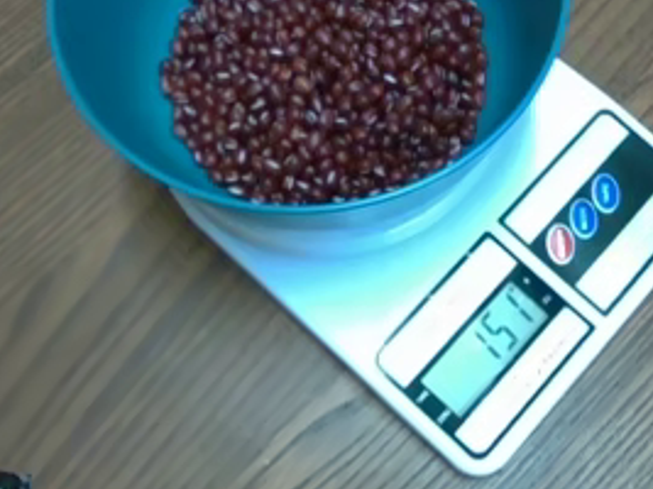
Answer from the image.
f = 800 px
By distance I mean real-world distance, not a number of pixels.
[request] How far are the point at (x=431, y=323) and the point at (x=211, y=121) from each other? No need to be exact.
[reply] around 11 cm
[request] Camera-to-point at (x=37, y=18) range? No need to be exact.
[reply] around 39 cm
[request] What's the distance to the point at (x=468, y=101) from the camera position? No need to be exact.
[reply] around 30 cm
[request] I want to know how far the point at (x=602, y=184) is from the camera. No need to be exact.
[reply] around 31 cm
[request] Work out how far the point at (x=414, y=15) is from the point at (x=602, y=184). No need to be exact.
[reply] around 10 cm
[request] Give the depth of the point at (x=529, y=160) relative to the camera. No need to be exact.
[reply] around 31 cm
